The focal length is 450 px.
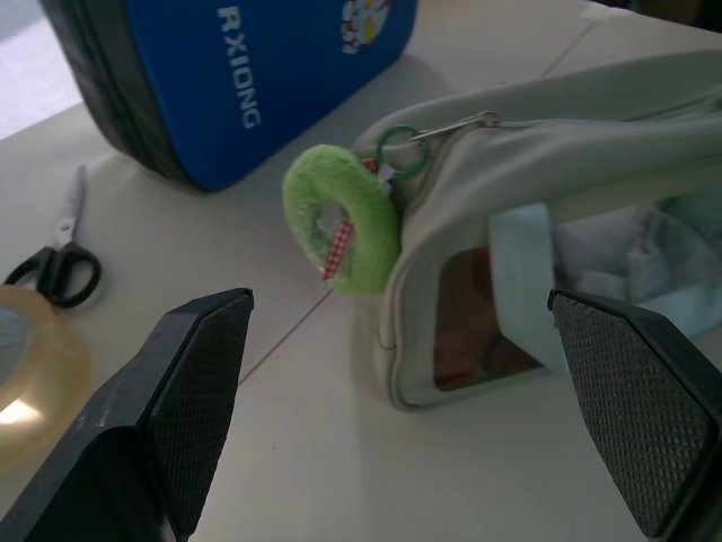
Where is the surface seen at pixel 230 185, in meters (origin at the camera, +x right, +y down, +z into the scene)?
(-0.115, -0.077, 0.394)

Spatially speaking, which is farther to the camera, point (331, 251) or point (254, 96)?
point (254, 96)

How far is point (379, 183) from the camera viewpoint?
20.4 cm

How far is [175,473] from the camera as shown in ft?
0.21

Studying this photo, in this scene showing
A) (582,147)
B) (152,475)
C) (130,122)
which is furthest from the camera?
(130,122)

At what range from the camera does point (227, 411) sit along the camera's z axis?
0.08 m

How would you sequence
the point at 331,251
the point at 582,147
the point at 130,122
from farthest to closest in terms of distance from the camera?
the point at 130,122 → the point at 331,251 → the point at 582,147

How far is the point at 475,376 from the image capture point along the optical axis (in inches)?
10.00

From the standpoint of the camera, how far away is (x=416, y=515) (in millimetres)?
223

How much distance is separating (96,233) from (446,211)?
31.3 centimetres

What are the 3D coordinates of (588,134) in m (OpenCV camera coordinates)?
(0.092, -0.056, 0.179)

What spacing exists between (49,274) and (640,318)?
1.219 feet

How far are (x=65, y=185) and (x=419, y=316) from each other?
0.37 metres

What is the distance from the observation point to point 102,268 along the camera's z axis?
338 millimetres

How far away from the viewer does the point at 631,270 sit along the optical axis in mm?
263

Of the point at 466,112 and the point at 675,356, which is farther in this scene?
the point at 466,112

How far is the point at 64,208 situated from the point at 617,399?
0.43 metres

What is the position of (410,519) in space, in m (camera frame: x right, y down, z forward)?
(0.024, 0.124, 0.221)

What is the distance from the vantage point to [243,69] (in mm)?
337

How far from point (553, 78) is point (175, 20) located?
0.749 feet

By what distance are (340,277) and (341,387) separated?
0.273 ft

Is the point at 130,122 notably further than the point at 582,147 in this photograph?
Yes

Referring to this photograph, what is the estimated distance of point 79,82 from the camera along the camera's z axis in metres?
0.33
